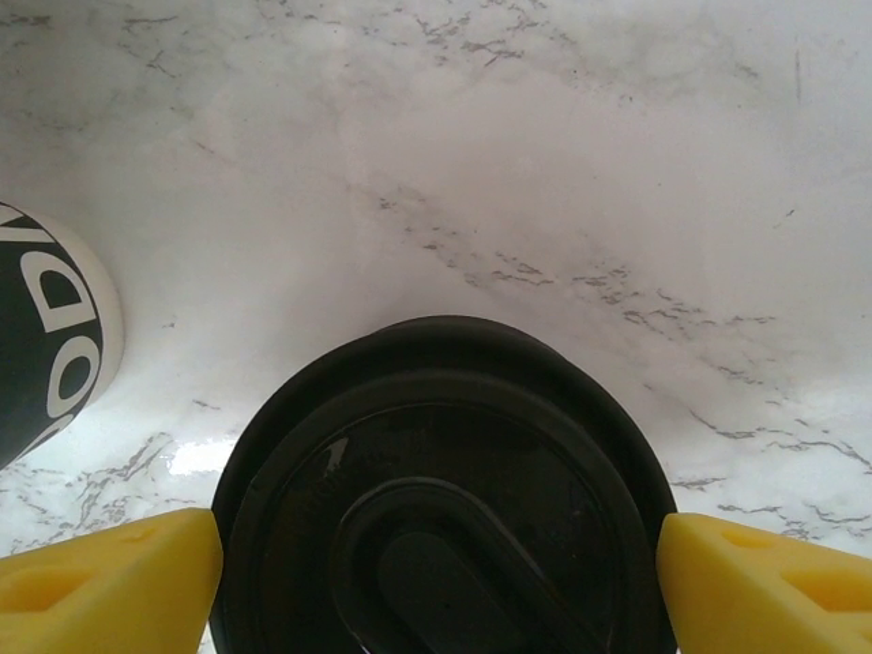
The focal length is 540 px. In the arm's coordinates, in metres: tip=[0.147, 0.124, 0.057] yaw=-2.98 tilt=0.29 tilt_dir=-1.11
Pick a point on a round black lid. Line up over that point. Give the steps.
Round black lid: pixel (436, 504)
Spot straight below the gripper: (438, 535)
Gap right in the image ≈ 0.000 m
Gap up in the image ≈ 0.008 m
Image right, in the arm's axes = (cos(yaw), sin(yaw)) = (cos(-2.98), sin(-2.98)) = (-0.987, -0.161)
Image up, in the arm's axes = (-sin(yaw), cos(yaw)) = (0.161, -0.987)
Move = gap right × image right + gap up × image up = 0.000 × (-0.987, -0.161) + 0.008 × (0.161, -0.987) = (0.001, -0.008) m
New position = tip + move = (0.147, 0.124) + (0.001, -0.008) = (0.148, 0.116) m
Length of the move = √(0.001² + (-0.008)²) = 0.008 m
Lined up to begin with (within 0.02 m)? 0.008 < 0.02, so yes
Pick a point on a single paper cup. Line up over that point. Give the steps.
Single paper cup: pixel (41, 341)
Spot straight below the gripper: (438, 535)
Gap right in the image ≈ -0.086 m
Gap up in the image ≈ 0.029 m
Image right, in the arm's axes = (cos(yaw), sin(yaw)) = (cos(-2.98), sin(-2.98)) = (-0.987, -0.161)
Image up, in the arm's axes = (-sin(yaw), cos(yaw)) = (0.161, -0.987)
Move = gap right × image right + gap up × image up = -0.086 × (-0.987, -0.161) + 0.029 × (0.161, -0.987) = (0.090, -0.015) m
New position = tip + move = (0.147, 0.124) + (0.090, -0.015) = (0.237, 0.109) m
Length of the move = √(0.090² + (-0.015)²) = 0.091 m
Lined up to begin with (within 0.02 m)? 0.091 ≥ 0.02, so no
